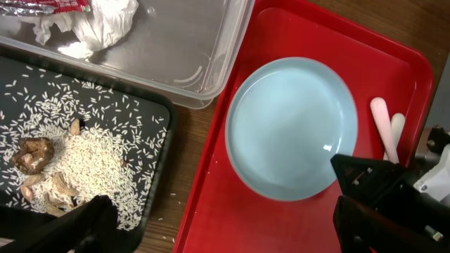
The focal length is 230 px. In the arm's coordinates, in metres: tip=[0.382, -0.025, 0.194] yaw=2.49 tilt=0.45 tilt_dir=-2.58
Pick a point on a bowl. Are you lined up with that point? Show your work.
Bowl: at (292, 118)
Spot straight below the gripper: (198, 146)
Gap right in the picture ≈ 0.126 m
Gap up in the picture ≈ 0.039 m
Picture right, in the arm's axes = (cos(yaw), sin(yaw)) = (cos(2.49), sin(2.49)) = (-0.795, 0.606)
Picture up, in the arm's axes = (-sin(yaw), cos(yaw)) = (-0.606, -0.795)
Move = gap right × picture right + gap up × picture up = 0.126 × (-0.795, 0.606) + 0.039 × (-0.606, -0.795) = (-0.124, 0.045) m
New position = tip + move = (0.382, -0.025) + (-0.124, 0.045) = (0.258, 0.020) m
Distance to move = √((-0.124)² + 0.045²) = 0.132 m
Lined up (within 0.02 m)? 0.132 ≥ 0.02, so no
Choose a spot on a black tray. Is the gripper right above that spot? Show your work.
Black tray: at (19, 221)
Spot straight below the gripper: (198, 146)
Gap right in the picture ≈ -0.202 m
Gap up in the picture ≈ -0.082 m
Picture right, in the arm's axes = (cos(yaw), sin(yaw)) = (cos(2.49), sin(2.49)) = (-0.795, 0.606)
Picture up, in the arm's axes = (-sin(yaw), cos(yaw)) = (-0.606, -0.795)
Move = gap right × picture right + gap up × picture up = -0.202 × (-0.795, 0.606) + (-0.082) × (-0.606, -0.795) = (0.210, -0.057) m
New position = tip + move = (0.382, -0.025) + (0.210, -0.057) = (0.592, -0.082) m
Distance to move = √(0.210² + (-0.057)²) = 0.218 m
Lined up (within 0.02 m)? 0.218 ≥ 0.02, so no
